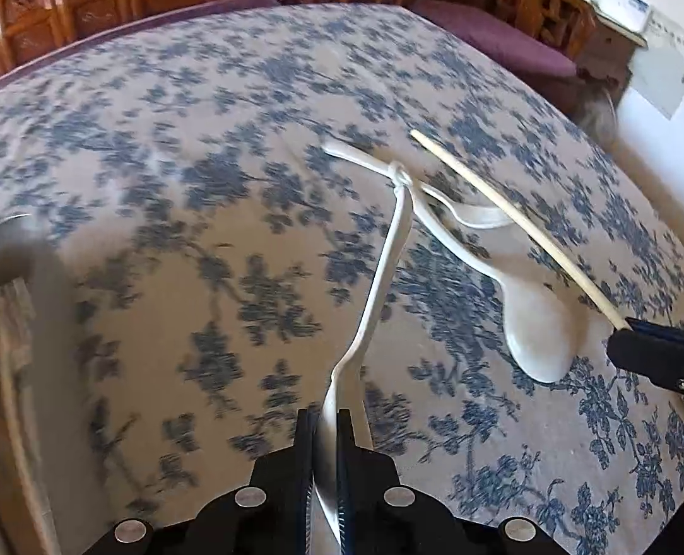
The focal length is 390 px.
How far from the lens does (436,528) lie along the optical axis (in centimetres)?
6.4

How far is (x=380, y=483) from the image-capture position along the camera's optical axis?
0.272ft

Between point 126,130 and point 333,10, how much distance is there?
17.84 inches

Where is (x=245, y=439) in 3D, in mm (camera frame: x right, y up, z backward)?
(-44, -73, -161)

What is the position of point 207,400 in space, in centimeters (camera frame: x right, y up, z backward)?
(-6.4, -5.7, -16.9)

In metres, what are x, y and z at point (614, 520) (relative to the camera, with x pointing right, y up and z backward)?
(0.157, -0.129, -0.145)

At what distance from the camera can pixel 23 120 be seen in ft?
1.052

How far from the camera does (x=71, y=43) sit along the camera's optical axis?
807 mm

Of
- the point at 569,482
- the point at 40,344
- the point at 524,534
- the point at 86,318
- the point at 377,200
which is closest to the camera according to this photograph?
the point at 524,534

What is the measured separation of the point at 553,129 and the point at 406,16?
37.6 cm

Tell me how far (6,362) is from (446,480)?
246mm

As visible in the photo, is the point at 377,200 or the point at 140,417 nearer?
the point at 140,417

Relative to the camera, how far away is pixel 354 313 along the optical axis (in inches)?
8.14

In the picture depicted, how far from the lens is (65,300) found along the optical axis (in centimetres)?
17.2

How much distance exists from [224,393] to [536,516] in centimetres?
16.8

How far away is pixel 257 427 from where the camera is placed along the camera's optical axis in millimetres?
165

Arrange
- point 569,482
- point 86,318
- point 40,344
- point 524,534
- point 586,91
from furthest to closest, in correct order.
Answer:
point 586,91, point 86,318, point 569,482, point 40,344, point 524,534

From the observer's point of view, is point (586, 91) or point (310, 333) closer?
point (310, 333)

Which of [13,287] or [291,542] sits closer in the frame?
[291,542]

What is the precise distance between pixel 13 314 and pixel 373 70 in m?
0.408

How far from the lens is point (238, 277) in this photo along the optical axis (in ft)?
0.698

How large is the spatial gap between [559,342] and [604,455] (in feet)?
0.245

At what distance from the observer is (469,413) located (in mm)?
179
